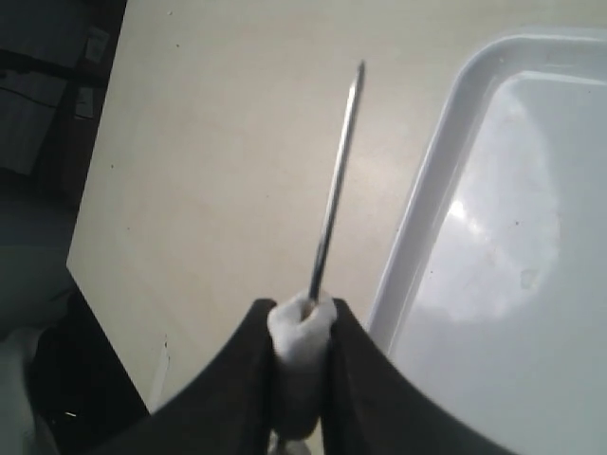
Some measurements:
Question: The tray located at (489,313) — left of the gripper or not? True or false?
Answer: false

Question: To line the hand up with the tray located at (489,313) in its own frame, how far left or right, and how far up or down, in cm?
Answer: Shift 8.4 centimetres right and 4.5 centimetres down.

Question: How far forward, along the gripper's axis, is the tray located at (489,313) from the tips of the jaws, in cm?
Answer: Close to 7.6 centimetres.

